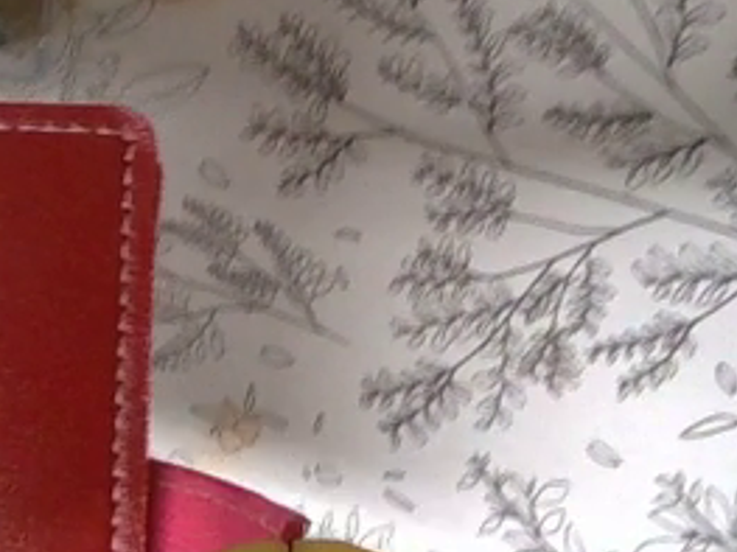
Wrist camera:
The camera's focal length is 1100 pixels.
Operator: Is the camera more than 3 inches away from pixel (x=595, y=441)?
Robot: yep
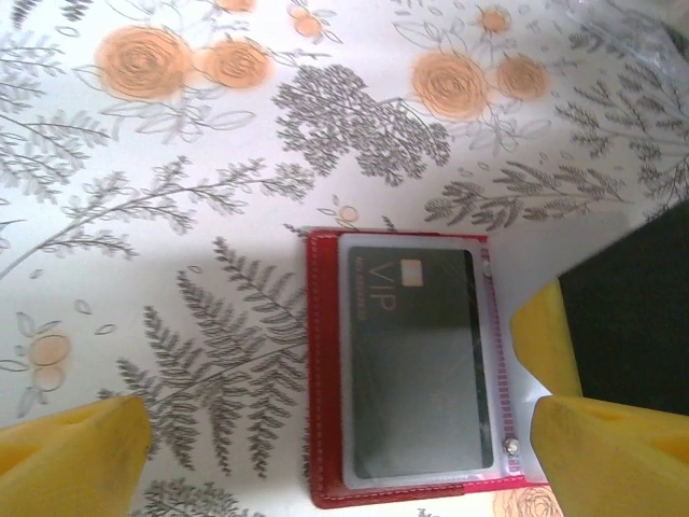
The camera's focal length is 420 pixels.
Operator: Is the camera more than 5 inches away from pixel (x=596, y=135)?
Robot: yep
